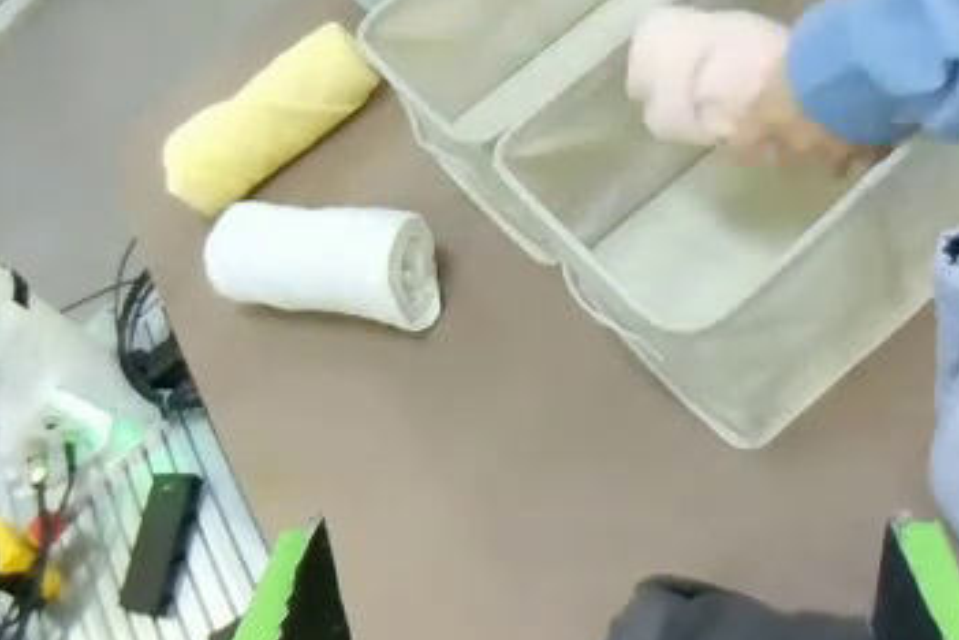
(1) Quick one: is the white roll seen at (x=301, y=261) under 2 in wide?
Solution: No.
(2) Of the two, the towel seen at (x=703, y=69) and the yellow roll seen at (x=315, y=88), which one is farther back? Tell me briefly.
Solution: Looks like the yellow roll.
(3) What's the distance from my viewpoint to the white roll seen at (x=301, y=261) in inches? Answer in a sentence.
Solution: The white roll seen at (x=301, y=261) sits about 29 in away.
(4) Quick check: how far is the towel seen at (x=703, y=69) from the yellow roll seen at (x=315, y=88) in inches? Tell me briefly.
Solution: Straight line: 18 in.
